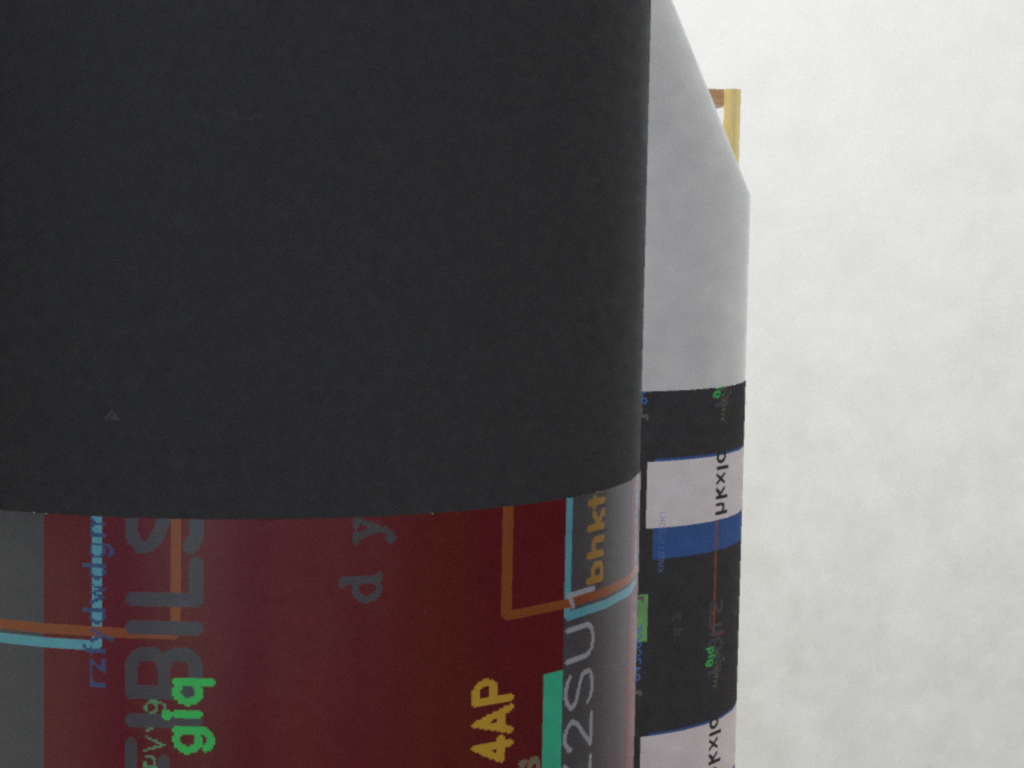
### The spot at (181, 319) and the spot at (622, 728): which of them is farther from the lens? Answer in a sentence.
Of the spot at (181, 319) and the spot at (622, 728), the one with the larger depth is the spot at (622, 728).

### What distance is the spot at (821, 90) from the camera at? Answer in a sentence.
Along the camera's viewing axis, the spot at (821, 90) is 2406 millimetres out.

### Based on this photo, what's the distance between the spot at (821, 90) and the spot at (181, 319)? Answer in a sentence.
Going straight from the spot at (821, 90) to the spot at (181, 319) covers 2279 millimetres.

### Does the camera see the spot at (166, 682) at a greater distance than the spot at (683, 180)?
No

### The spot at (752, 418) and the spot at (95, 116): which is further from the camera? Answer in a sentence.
Out of the spot at (752, 418) and the spot at (95, 116), the one further from the camera is the spot at (752, 418).

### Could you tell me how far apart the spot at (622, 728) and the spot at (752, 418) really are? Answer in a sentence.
Between the spot at (622, 728) and the spot at (752, 418), the distance is 2231 millimetres.

